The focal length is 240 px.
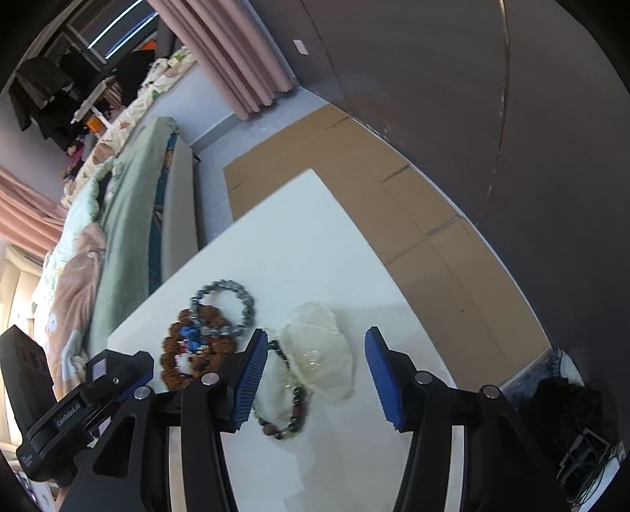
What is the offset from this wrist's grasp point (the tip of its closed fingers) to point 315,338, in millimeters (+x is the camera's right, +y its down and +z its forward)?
(-1, 13, 43)

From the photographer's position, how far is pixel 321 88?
102.0 centimetres

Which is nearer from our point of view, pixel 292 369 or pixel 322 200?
pixel 292 369

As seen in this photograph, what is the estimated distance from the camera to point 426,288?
1.902 feet

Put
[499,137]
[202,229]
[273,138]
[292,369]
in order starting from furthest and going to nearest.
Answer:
[273,138]
[202,229]
[499,137]
[292,369]

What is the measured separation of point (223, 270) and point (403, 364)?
0.675ft

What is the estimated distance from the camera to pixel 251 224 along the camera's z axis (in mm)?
248

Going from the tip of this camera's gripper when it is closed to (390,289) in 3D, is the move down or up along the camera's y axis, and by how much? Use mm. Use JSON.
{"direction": "up", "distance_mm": 23}

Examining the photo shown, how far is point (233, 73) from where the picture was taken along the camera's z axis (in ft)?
3.224

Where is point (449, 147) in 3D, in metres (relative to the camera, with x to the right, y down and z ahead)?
(0.340, -0.308, 0.487)

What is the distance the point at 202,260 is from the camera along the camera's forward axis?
0.857 ft

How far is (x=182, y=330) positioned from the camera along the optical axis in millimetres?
208

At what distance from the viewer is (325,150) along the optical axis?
36.70 inches

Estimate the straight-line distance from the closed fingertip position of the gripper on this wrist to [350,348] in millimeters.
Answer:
43

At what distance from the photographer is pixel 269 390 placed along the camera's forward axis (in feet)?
0.564

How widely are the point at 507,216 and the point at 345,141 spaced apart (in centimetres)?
72.0

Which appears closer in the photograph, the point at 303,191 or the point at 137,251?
the point at 303,191

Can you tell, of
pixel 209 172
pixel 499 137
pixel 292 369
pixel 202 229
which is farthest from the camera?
pixel 209 172

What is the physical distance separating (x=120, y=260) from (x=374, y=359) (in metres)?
0.608

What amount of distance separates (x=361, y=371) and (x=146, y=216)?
2.532 feet

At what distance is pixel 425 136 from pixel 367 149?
32.4 centimetres

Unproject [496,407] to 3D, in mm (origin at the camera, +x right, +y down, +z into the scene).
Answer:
(62, 47, 55)

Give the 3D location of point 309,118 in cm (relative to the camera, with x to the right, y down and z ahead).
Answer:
(-2.9, -79.1, 109.1)

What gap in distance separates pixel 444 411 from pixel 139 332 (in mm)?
359

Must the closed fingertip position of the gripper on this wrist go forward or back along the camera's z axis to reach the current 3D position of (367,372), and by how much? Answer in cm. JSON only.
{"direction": "forward", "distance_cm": 2.0}

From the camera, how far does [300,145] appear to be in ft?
3.322

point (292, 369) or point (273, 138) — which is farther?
point (273, 138)
